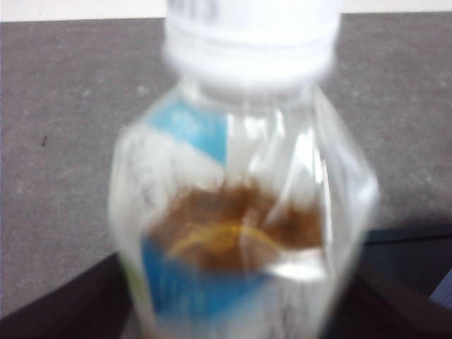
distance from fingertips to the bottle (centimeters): 21.2
